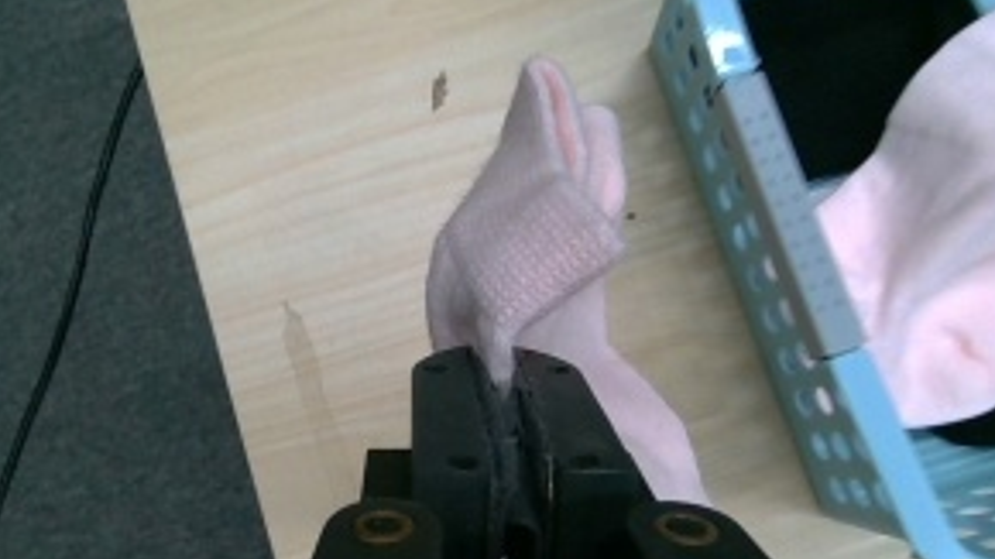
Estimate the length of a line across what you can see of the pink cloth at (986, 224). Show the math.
Actual span ≈ 13.1 cm
Endpoints: (986, 18), (986, 409)
Span in the image = 409 - 18 = 391 px
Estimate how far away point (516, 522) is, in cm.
8.7
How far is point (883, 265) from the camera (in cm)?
25.3
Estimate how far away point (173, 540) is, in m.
0.912
